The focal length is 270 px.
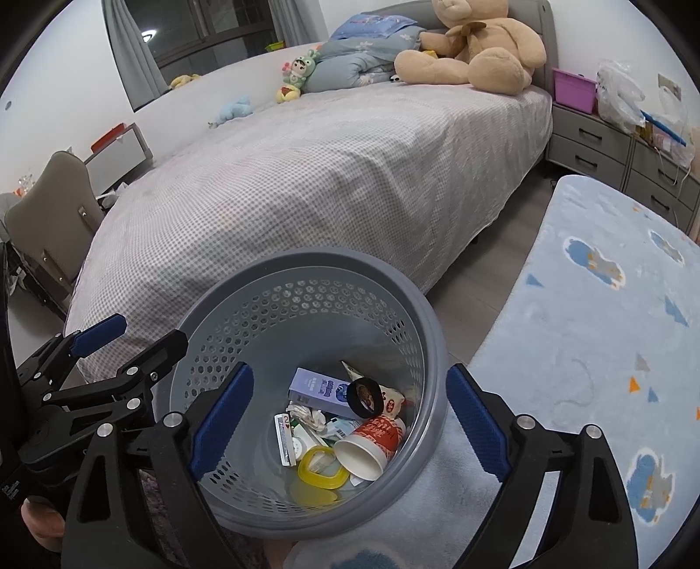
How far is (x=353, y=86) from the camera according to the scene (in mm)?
1063

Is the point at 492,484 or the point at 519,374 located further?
the point at 519,374

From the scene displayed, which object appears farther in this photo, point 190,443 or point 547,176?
point 547,176

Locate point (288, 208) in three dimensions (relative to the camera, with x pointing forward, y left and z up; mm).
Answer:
(327, 80, 110)

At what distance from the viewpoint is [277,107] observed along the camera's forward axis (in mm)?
1057

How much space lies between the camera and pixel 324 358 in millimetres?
387

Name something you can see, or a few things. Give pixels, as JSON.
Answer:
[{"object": "pale blue cloth", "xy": [590, 328]}]

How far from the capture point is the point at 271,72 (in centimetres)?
129.4

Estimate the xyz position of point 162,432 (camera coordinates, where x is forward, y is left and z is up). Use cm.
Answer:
(5.9, 5.8, -4.3)

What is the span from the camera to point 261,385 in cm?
36.5

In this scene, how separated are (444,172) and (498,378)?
0.44 metres

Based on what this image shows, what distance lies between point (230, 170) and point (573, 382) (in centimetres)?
53.2

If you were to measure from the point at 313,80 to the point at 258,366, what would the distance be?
1.59m

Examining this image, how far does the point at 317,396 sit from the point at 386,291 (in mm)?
204

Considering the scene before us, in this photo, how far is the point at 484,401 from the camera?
79 millimetres

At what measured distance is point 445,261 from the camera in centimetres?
65.5

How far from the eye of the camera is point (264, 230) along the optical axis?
0.32m

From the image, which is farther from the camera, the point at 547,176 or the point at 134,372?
the point at 547,176
